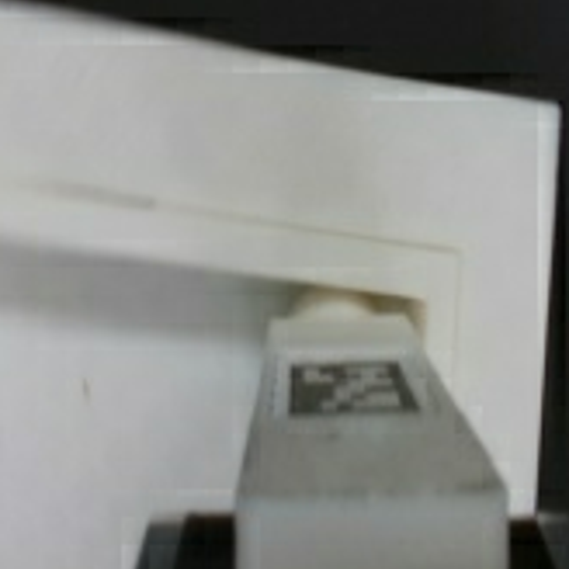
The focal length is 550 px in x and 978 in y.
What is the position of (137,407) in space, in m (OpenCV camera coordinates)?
(-0.040, 0.019, 0.154)

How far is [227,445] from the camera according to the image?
0.15 meters

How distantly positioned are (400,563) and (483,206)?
7.3 cm

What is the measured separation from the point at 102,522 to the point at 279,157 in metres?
0.08

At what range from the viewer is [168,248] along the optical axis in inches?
4.91

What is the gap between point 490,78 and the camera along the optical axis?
146 millimetres

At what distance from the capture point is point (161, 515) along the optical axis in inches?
6.16

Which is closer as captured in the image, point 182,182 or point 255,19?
point 182,182

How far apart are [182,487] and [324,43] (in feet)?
0.26

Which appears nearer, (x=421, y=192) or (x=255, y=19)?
(x=421, y=192)

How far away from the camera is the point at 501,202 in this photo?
0.12 meters

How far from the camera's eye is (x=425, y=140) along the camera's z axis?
0.396ft

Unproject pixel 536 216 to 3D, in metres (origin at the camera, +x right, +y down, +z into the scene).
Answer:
(0.057, -0.009, 0.121)

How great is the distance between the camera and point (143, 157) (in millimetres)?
124

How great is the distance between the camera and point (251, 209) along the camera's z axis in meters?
0.12

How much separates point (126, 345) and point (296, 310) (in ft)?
0.16

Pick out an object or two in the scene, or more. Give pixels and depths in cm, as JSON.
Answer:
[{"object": "rounded socket", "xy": [334, 307], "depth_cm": 13.0}]
